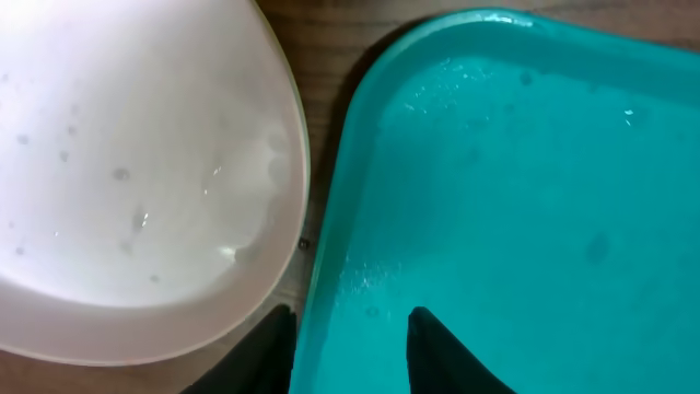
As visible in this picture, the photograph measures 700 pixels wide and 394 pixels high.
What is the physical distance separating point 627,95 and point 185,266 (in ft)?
0.667

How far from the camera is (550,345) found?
0.189 metres

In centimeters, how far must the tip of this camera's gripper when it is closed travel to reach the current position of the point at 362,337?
9.9

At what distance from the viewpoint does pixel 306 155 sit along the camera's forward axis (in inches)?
5.31

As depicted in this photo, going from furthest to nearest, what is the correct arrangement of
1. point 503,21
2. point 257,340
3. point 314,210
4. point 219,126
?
1. point 314,210
2. point 219,126
3. point 503,21
4. point 257,340

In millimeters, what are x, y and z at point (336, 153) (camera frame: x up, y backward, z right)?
(19, -152, -7)

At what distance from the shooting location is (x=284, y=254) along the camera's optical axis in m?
0.144

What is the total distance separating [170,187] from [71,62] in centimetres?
5.8

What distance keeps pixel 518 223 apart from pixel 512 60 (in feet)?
0.235

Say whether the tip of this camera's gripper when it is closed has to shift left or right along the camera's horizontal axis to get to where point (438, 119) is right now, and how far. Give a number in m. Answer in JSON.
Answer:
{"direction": "right", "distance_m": 0.036}

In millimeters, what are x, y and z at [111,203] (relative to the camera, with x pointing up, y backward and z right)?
(-2, -155, -106)

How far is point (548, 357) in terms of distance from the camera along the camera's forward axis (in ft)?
0.629

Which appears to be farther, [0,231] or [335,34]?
[0,231]

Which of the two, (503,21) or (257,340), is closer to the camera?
(257,340)

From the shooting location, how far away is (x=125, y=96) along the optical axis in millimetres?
138

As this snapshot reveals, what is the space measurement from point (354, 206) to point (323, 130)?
0.036 m

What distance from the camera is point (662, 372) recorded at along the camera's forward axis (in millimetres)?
196

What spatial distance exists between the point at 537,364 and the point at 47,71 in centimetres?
26.7

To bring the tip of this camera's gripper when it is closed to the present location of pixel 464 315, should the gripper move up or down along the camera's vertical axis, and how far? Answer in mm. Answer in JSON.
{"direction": "down", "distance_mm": 26}

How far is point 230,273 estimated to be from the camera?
0.163 m

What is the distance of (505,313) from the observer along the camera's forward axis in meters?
0.181

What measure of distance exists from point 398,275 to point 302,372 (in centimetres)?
7.8

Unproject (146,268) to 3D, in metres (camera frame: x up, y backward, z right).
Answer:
(-0.033, -0.166, -0.097)

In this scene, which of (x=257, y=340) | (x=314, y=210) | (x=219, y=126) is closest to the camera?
(x=257, y=340)

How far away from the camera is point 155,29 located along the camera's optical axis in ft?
0.425

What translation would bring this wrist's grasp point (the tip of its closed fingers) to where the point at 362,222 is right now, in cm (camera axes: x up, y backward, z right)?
(2.3, -6.7, 0.6)

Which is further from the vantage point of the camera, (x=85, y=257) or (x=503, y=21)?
(x=85, y=257)
